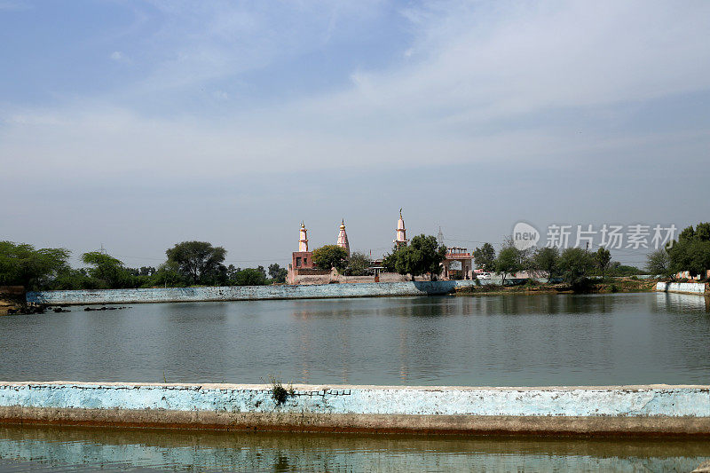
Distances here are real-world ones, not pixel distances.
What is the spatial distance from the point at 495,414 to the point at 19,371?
16.5 meters

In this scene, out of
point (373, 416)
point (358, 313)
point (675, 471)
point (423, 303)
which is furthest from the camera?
point (423, 303)

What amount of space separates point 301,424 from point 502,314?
30.7 metres

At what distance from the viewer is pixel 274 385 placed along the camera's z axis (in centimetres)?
1074

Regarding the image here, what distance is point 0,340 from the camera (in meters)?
29.5

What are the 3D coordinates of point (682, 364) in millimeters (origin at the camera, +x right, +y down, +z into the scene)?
(9820, 3837, 16969)

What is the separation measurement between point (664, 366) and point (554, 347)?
196 inches

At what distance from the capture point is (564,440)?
970 centimetres

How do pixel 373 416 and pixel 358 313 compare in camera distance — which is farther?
pixel 358 313

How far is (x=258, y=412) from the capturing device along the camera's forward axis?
10.7 meters

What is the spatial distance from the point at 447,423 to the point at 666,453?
3.50 m

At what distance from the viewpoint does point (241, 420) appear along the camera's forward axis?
10.8 metres

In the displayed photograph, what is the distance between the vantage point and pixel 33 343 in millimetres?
27422

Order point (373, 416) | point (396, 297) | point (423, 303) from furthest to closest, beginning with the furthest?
point (396, 297) > point (423, 303) > point (373, 416)

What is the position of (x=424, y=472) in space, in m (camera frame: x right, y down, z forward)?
(1.09, 3.71, 8.88)

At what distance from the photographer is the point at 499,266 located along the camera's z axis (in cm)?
7800

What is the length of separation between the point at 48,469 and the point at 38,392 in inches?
102

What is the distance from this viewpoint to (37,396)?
11.7 m

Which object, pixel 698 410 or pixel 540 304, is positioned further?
pixel 540 304

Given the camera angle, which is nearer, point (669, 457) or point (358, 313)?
point (669, 457)

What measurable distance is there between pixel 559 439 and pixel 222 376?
10488 millimetres

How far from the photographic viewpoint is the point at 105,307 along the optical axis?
6125 centimetres

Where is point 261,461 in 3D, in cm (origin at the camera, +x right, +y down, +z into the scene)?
(-161, 388, 973)
